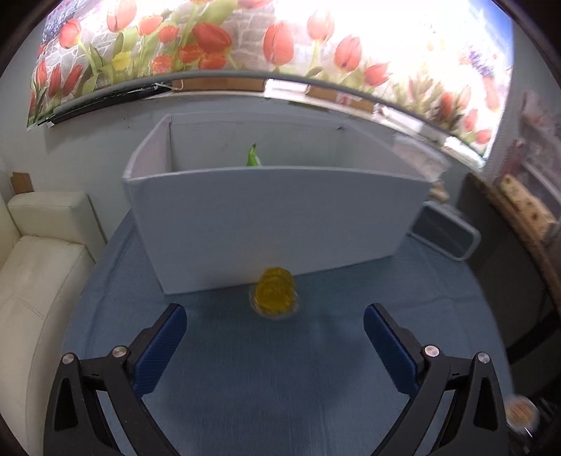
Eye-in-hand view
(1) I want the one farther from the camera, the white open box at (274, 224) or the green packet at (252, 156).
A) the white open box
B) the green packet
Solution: B
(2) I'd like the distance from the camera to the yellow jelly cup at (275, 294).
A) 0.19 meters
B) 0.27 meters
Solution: A
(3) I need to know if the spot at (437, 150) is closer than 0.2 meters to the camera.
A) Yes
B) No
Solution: B
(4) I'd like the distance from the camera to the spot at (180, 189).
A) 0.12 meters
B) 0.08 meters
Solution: A
